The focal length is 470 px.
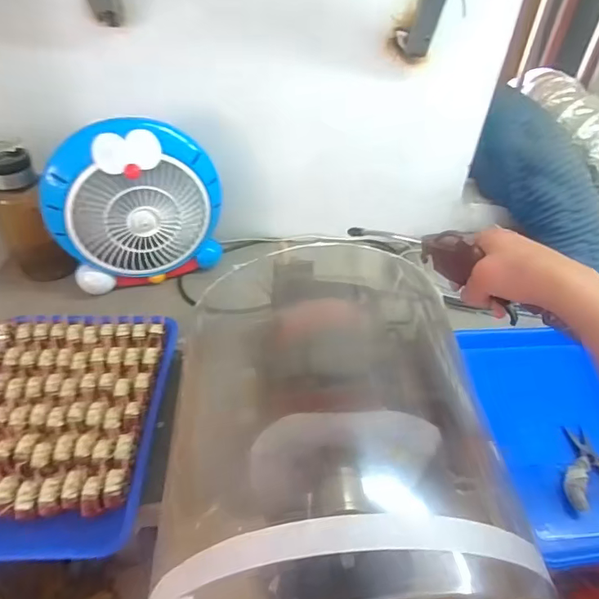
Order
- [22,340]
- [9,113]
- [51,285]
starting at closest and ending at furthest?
1. [22,340]
2. [9,113]
3. [51,285]

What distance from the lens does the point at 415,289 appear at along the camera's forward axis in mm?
608

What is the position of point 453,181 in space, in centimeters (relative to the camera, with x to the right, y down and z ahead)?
(28.3, -21.4, 83.7)

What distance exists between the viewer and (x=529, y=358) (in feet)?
2.323

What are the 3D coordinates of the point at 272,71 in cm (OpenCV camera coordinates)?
(-4.1, -36.1, 74.5)

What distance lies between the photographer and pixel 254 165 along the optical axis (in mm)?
857

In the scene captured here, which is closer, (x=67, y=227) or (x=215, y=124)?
(x=67, y=227)

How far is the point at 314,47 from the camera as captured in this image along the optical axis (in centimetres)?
71.7

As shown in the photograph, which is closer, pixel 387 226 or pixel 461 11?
pixel 461 11

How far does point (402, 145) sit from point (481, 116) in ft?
0.441

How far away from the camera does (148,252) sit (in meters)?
0.753

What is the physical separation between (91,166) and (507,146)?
68.7cm

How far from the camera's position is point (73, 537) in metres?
0.496

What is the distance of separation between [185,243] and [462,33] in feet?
1.755

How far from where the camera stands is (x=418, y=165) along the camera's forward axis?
82.4cm

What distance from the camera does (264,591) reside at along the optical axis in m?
0.432

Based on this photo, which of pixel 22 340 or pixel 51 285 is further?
pixel 51 285

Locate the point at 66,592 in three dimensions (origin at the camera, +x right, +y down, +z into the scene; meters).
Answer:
(-0.498, 0.630, 1.026)

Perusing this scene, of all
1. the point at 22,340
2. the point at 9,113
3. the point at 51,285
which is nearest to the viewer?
the point at 22,340

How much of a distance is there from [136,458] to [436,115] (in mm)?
681

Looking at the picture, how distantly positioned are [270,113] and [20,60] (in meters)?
0.361

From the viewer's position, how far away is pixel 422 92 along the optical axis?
2.462 feet

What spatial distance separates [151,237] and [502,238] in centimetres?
52.3
